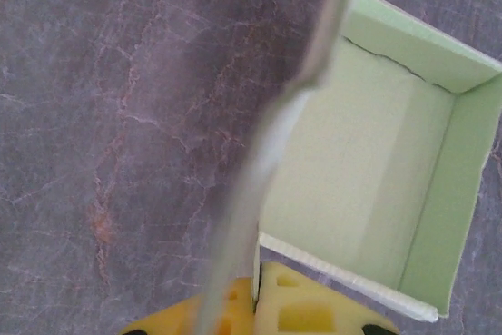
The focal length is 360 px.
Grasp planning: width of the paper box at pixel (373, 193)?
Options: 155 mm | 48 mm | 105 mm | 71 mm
105 mm
